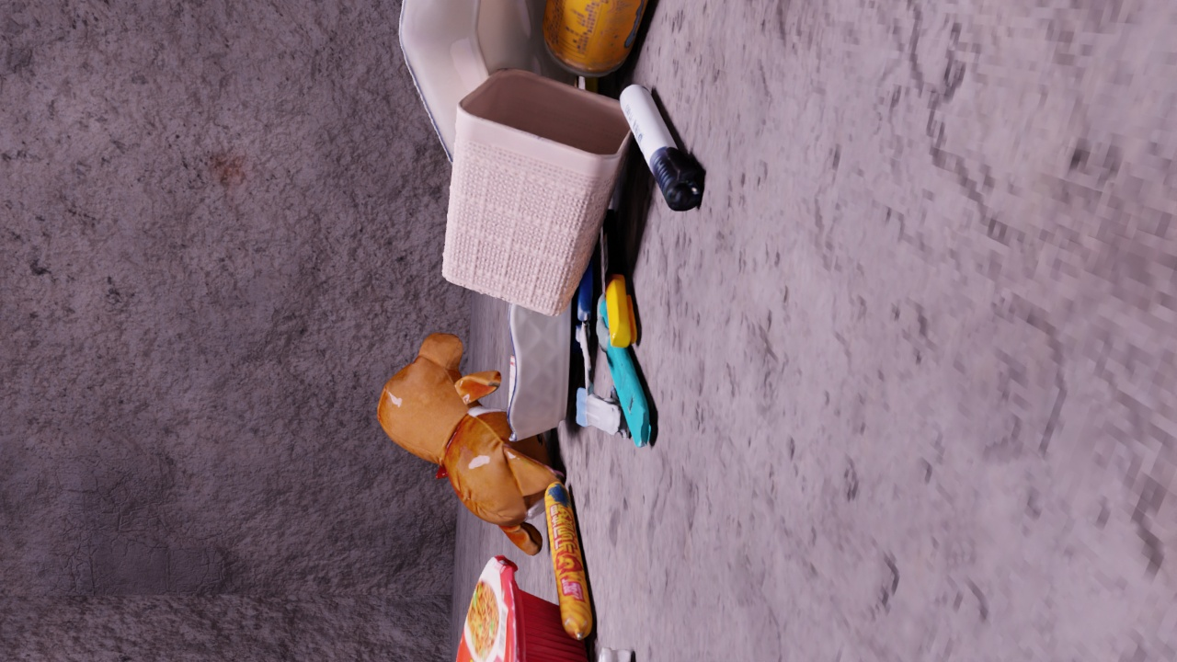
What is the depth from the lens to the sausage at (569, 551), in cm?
61.0
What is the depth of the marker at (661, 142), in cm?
42.1
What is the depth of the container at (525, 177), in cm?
49.7
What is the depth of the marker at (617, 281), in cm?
51.1
